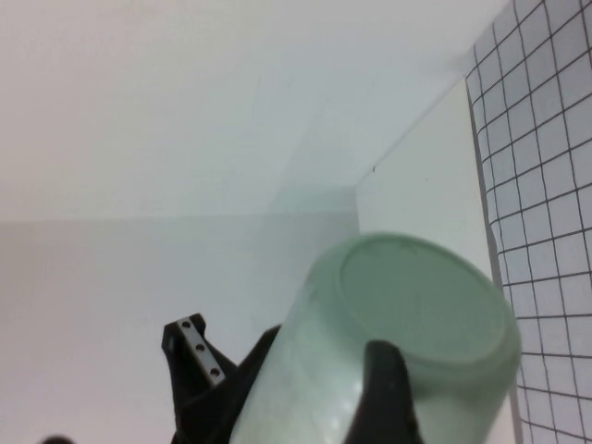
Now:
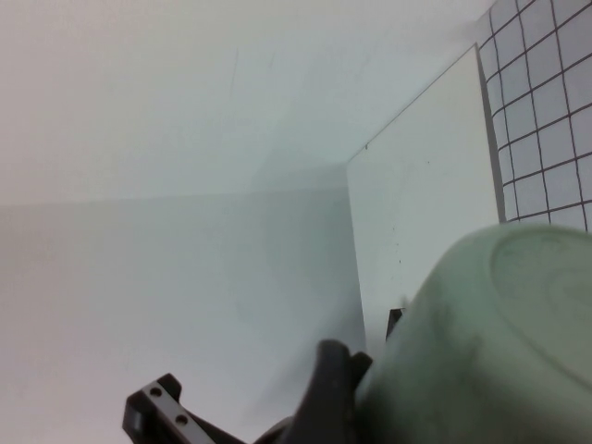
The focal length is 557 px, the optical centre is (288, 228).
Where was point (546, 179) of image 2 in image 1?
[519, 184]
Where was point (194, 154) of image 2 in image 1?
[218, 171]
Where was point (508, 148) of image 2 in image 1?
[489, 160]
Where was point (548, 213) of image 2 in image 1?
[520, 212]
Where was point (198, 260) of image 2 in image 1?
[217, 272]
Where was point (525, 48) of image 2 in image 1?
[502, 75]
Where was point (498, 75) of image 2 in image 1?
[481, 98]
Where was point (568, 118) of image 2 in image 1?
[535, 131]
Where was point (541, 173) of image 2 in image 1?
[515, 180]
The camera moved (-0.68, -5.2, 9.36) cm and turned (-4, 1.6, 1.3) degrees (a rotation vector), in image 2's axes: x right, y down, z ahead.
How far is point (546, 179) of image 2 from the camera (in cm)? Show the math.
Match in image 1: (519, 184)
Lens distortion: small
Without the rotation = (519, 184) rotated by (4, -1.6, -1.3) degrees = (501, 140)
Disparity in x = 501 − 546 = -45 px
Pixels from centre = 501 − 288 = 213 px
Depth = (focal length × move right − pixels from centre × move ahead) / disparity = (557 × (-0.68) − 213 × 9.36) / (-45) = (-378.76 − 1993.68) / (-45) = -2372.44 / (-45) = 52.7 cm
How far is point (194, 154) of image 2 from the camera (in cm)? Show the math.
Match in image 1: (218, 171)
Lens distortion: small
Without the rotation = (218, 171) rotated by (4, -1.6, -1.3) degrees = (200, 133)
Disparity in y = 133 − 154 = -21 px
Pixels from centre = 133 − 228 = -95 px
Depth = (focal length × move down − pixels from centre × move ahead) / disparity = (557 × (-5.2) − (-95) × 9.36) / (-21) = (-2896.4 − (-889.2)) / (-21) = -2007.2 / (-21) = 95.6 cm
